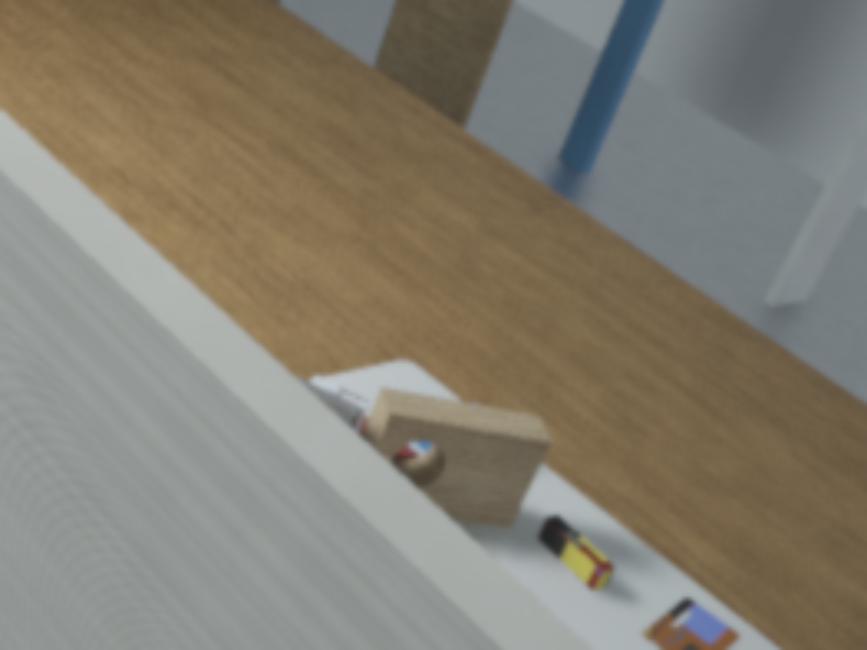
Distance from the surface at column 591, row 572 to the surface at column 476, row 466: 12 cm
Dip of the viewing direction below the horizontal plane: 25 deg
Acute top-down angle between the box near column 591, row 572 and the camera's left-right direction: 50 deg
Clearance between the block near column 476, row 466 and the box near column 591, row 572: 2 cm
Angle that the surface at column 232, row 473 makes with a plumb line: 0 deg
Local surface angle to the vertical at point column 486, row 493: 0 deg
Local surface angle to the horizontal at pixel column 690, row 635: 0 deg
